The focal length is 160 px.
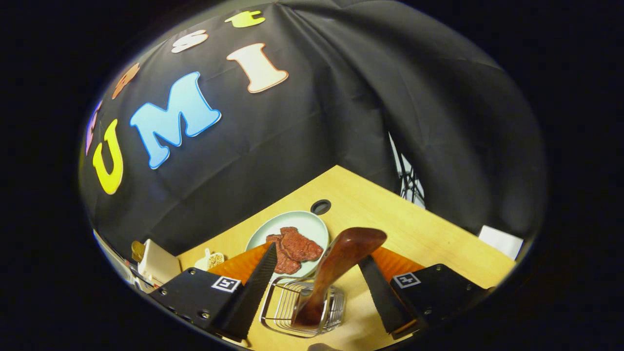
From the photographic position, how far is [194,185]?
1.426 feet

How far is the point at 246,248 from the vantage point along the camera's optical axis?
11.48 inches

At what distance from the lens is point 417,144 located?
46.5 cm

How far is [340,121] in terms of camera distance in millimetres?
573

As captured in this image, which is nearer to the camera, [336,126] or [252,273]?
[252,273]

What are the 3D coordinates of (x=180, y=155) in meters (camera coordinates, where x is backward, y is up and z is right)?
(-0.386, 0.093, -0.457)

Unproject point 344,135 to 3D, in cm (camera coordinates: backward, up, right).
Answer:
(-59.7, 19.7, 12.8)

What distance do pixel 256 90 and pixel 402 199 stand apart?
1.902 feet

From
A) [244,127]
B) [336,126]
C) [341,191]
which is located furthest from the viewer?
[336,126]

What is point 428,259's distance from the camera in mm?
158

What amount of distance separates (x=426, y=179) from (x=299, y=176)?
0.51 meters

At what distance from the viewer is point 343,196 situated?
36.8 centimetres

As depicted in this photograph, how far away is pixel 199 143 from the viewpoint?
1.350 ft

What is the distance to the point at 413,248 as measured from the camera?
7.40 inches

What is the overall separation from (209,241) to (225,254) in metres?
0.15

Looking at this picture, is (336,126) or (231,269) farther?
(336,126)

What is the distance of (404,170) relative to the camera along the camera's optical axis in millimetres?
728

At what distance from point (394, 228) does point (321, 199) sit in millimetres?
204

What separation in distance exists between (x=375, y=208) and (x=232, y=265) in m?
0.28

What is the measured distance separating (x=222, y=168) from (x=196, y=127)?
194 mm

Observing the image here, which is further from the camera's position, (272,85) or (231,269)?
(272,85)

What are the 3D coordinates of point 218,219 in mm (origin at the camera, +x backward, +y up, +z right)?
(-499, -173, -360)

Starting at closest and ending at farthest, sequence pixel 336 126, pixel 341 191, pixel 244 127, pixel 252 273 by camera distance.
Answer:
pixel 252 273, pixel 341 191, pixel 244 127, pixel 336 126
